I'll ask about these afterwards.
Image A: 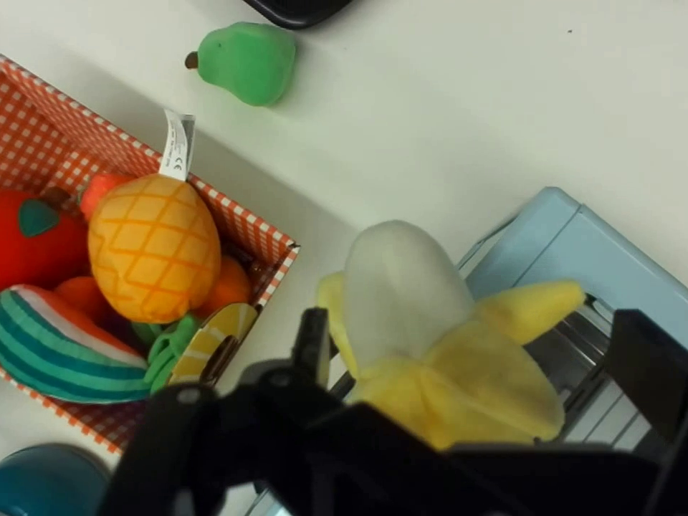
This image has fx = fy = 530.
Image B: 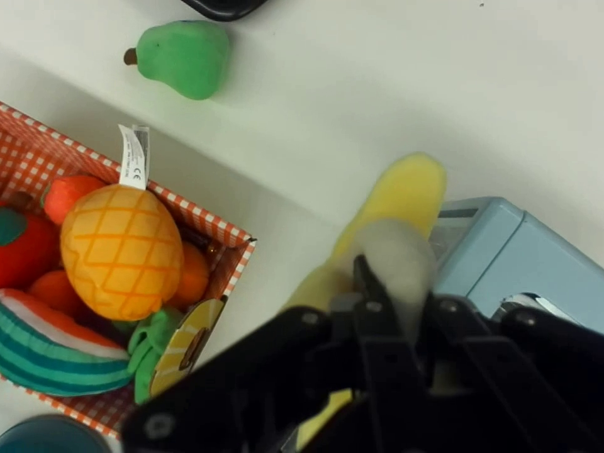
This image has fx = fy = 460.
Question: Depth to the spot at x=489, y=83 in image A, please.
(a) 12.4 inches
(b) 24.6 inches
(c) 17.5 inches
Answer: c

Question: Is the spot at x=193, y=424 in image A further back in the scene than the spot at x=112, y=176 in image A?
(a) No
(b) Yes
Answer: a

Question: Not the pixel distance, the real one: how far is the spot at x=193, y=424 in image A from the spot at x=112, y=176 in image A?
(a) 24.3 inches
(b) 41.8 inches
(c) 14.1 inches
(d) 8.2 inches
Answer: c

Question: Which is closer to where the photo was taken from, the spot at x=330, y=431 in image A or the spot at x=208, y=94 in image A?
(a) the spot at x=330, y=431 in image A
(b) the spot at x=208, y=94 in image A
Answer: a

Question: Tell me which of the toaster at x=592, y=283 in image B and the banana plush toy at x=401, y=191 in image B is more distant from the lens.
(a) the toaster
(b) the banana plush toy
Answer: a

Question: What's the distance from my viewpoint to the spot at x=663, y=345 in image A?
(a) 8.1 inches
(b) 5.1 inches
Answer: b

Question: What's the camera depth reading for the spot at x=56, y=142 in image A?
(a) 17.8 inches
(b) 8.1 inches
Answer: a

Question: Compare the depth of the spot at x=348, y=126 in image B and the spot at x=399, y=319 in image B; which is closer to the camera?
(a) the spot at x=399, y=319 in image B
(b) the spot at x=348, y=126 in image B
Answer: a

